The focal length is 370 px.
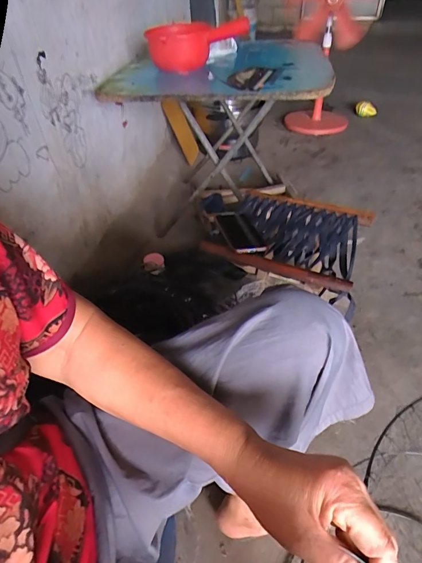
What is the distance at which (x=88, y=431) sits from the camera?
383mm

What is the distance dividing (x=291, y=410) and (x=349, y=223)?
55.1 centimetres

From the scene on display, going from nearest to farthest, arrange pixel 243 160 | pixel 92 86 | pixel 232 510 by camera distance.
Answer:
1. pixel 232 510
2. pixel 92 86
3. pixel 243 160

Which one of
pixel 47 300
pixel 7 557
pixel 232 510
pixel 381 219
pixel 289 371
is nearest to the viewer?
pixel 7 557

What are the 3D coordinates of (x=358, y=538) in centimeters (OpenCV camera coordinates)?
(9.3, 16.2, 23.1)

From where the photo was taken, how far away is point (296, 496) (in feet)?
0.81

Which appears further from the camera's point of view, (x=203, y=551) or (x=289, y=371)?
(x=203, y=551)

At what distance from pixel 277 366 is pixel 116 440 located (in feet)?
0.61

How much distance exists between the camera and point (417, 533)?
0.61 m

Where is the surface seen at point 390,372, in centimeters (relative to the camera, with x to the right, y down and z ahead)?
(41.1, 21.0, 83.8)

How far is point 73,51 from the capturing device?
84.2 centimetres

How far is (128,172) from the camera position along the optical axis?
119.2cm

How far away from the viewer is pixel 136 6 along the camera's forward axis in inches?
42.33

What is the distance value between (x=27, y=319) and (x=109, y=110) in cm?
88.0

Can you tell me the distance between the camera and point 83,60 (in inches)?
35.11

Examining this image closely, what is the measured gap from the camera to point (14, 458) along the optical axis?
0.29 m

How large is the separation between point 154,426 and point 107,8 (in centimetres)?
103.8

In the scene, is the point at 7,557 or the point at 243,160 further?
the point at 243,160

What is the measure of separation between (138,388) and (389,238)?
1089 millimetres

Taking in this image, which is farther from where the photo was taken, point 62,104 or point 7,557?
point 62,104

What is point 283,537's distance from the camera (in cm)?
25.0

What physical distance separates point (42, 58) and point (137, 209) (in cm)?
56.7

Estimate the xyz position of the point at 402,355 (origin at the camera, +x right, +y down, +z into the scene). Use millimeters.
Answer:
(459, 176, 874)
